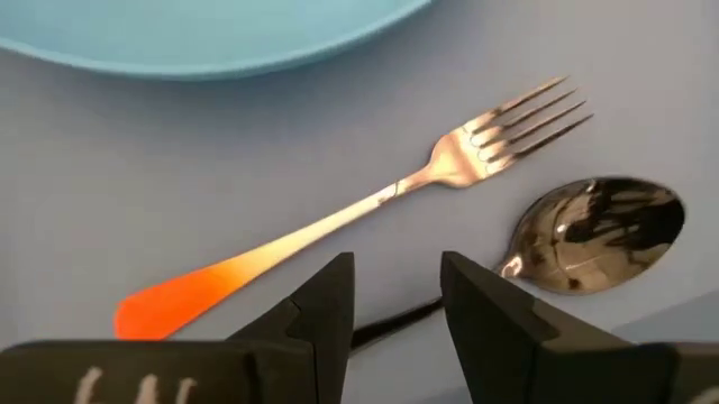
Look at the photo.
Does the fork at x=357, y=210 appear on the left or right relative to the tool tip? Left.
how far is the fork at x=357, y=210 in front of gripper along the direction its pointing Roughly 2.5 cm.
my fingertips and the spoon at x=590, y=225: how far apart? Roughly 7.1 cm.
